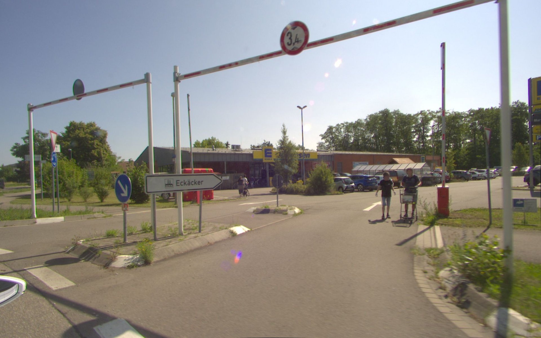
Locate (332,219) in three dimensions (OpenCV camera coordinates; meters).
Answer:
(2.18, 1.56, 9.81)

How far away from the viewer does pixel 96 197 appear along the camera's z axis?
21665mm

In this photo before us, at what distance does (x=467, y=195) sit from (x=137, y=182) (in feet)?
70.8

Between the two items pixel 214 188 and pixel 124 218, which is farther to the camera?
pixel 124 218

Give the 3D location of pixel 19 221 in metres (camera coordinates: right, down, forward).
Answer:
(-8.25, 1.50, 9.08)

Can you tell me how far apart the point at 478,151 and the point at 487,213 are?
85.9 m

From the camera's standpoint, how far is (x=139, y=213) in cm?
1150

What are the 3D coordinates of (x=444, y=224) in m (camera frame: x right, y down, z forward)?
(5.42, 1.50, 8.63)

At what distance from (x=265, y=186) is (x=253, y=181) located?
3.80 m

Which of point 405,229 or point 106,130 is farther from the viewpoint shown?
point 106,130

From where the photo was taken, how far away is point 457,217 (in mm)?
9815

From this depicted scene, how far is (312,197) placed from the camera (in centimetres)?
2112

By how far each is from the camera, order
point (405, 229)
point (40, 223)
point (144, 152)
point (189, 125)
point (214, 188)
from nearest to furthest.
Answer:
point (214, 188) → point (405, 229) → point (40, 223) → point (189, 125) → point (144, 152)

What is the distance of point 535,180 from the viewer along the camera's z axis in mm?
25025

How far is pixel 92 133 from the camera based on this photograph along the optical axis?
5095 cm

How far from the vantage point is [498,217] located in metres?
9.77

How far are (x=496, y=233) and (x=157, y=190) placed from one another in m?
8.74

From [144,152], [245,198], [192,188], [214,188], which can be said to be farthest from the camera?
[144,152]

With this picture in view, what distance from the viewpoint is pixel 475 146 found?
79.5m

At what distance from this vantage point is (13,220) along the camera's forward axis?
30.2 feet

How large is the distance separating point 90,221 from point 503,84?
37.2 ft

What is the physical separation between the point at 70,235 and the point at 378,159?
63335mm

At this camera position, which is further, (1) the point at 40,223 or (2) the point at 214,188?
(1) the point at 40,223
